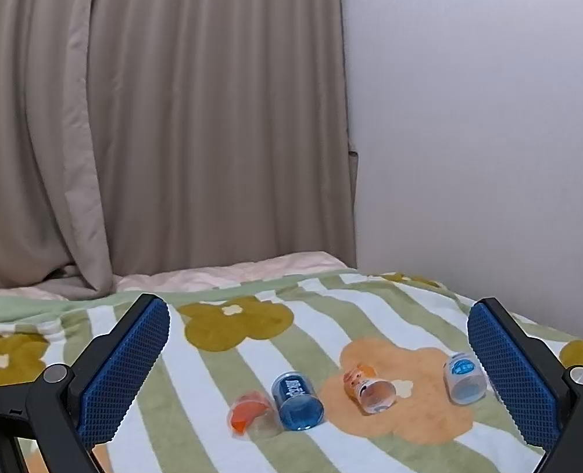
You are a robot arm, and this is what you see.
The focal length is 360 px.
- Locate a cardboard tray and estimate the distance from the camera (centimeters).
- I don't see any cardboard tray in this image.
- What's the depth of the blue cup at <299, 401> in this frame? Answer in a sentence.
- The blue cup at <299, 401> lies at roughly 47.8 cm from the camera.
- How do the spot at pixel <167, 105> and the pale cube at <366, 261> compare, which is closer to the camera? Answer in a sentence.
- I don't see the pale cube anywhere in the frame.
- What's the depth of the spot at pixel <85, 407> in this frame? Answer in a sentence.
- From the look of it, the spot at pixel <85, 407> is 7.0 cm from the camera.
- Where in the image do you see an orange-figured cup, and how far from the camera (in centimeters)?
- <370, 387>, 49.4 cm
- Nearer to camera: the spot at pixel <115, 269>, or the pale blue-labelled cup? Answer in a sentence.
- Weighing the spot at pixel <115, 269> against the pale blue-labelled cup for camera distance, the nearer is the pale blue-labelled cup.
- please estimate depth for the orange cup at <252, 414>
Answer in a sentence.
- The estimated depth of the orange cup at <252, 414> from the camera is 49.7 cm.
